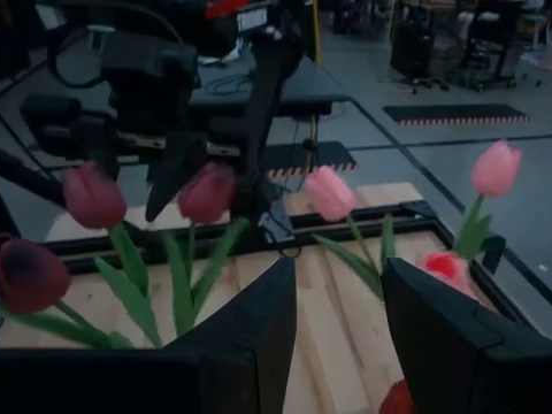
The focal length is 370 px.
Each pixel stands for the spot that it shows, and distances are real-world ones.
Query: Now find how far the spot at pixel column 363, row 86 is from the spot at pixel column 444, row 320. Reply in plain English.
Result: Just about 4.36 m.
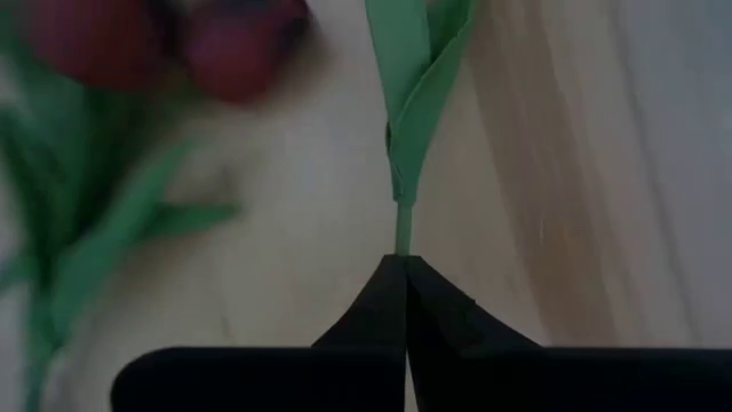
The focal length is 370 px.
Query: Now find how far the spot at pixel column 430, row 111 is from the spot at pixel column 44, row 20. Reply in plain English.
Result: Just about 0.11 m.
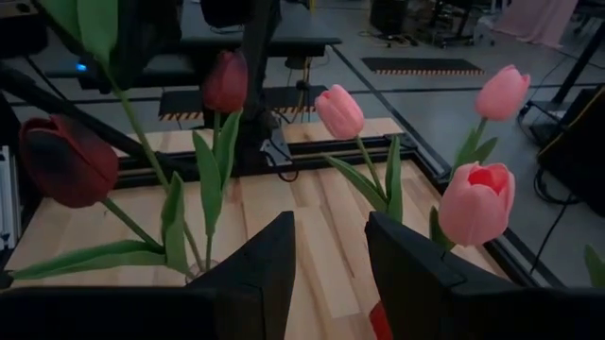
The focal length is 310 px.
Query: Now find how far the spot at pixel column 76, row 25 is from the spot at pixel column 537, row 177. Reply in plain English.
Result: Just about 2.48 m.
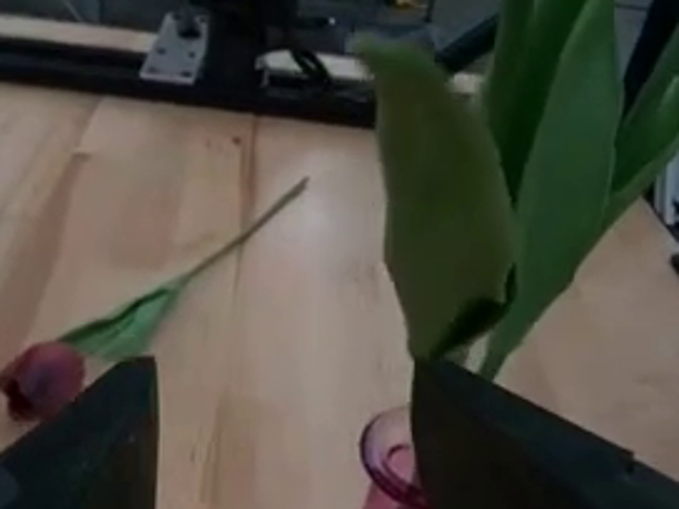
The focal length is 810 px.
Query: Now find how far the spot at pixel column 340, row 106 is from the spot at pixel column 642, row 268. Reply in plain English.
Result: Just about 0.29 m.
